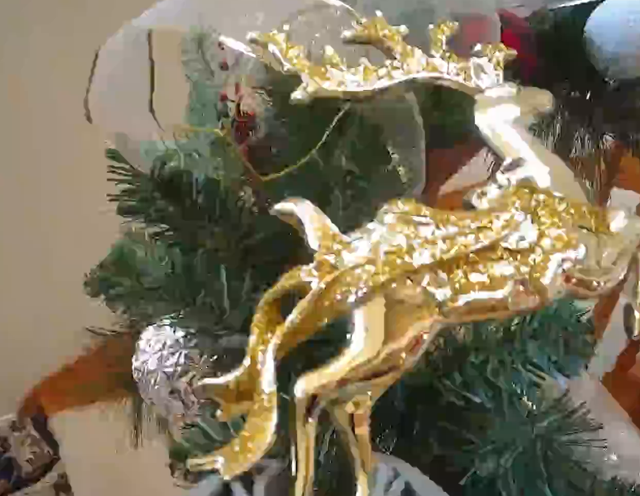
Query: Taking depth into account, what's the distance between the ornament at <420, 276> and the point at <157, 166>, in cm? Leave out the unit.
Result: 17.9
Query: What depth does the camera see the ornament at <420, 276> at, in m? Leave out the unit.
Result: 0.112
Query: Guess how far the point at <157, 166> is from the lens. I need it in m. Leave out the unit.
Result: 0.251
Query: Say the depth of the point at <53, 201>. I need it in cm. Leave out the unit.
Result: 140.3
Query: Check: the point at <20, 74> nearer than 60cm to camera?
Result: nope
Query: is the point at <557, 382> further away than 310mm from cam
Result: nope
